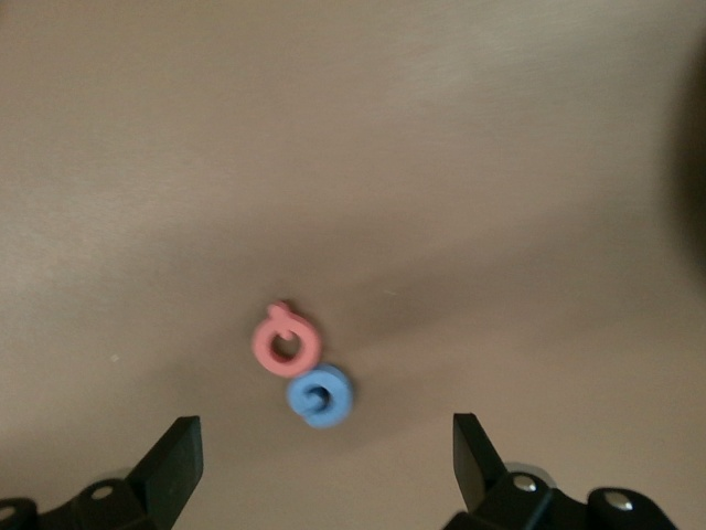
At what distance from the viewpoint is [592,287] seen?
0.675 ft

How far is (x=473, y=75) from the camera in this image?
0.19m

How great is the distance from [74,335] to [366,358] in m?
0.16

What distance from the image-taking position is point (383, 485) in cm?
24.0

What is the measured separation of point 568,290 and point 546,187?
0.05m

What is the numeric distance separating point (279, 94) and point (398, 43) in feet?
0.19

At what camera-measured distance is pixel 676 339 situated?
0.689ft

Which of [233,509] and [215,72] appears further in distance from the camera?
[233,509]

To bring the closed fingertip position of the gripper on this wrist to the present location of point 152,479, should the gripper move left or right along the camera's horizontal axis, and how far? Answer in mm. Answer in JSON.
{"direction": "left", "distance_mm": 44}

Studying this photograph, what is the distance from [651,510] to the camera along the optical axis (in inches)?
3.63

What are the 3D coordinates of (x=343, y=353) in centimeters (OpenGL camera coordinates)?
(-0.6, -4.5, -22.2)

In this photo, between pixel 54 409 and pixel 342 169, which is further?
pixel 54 409

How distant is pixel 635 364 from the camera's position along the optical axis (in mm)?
215

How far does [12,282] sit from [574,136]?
287 mm

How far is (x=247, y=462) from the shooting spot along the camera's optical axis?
241mm

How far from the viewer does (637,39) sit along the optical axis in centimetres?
17.9

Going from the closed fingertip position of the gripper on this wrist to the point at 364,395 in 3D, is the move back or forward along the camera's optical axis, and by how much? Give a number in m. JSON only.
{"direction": "forward", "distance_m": 0.063}

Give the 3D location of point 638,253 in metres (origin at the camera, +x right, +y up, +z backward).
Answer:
(0.134, 0.006, -0.200)

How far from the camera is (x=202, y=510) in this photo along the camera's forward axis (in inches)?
9.89

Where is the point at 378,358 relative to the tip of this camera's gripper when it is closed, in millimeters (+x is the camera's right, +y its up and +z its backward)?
(23, 12, -57)

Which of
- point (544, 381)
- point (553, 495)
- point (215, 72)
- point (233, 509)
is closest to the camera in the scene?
point (553, 495)

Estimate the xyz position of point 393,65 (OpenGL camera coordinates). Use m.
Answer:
(0.017, 0.088, -0.187)

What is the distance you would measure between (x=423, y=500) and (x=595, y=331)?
0.13 metres

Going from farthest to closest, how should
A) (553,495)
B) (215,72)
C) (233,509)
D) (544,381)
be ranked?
(233,509), (544,381), (215,72), (553,495)

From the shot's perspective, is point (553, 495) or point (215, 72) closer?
point (553, 495)

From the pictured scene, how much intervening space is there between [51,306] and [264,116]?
15.2cm

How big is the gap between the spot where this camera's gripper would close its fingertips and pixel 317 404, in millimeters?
60
